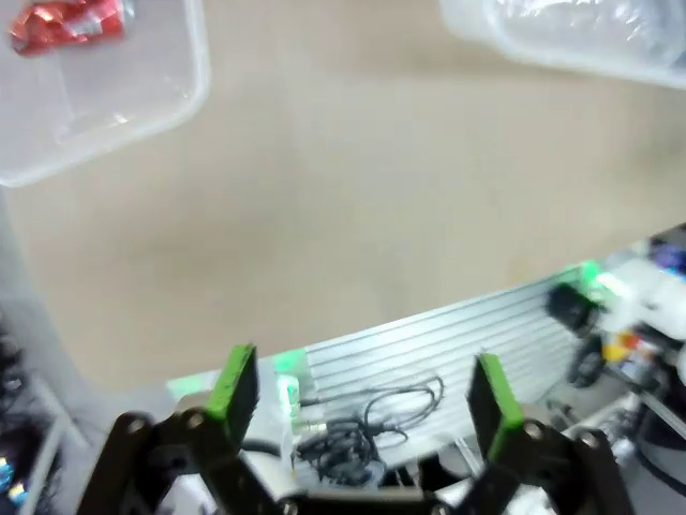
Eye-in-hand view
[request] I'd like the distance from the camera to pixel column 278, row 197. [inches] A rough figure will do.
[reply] I'd estimate 15in.
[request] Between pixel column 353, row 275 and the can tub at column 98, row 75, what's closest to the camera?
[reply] The can tub at column 98, row 75 is closer.
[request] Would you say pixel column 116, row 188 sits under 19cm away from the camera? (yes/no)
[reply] no
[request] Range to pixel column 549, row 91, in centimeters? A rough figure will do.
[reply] I'd estimate 41cm.
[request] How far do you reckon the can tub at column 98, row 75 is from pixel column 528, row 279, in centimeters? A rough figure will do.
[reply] About 59cm.
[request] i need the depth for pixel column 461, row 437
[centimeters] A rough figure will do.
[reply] Close to 84cm.
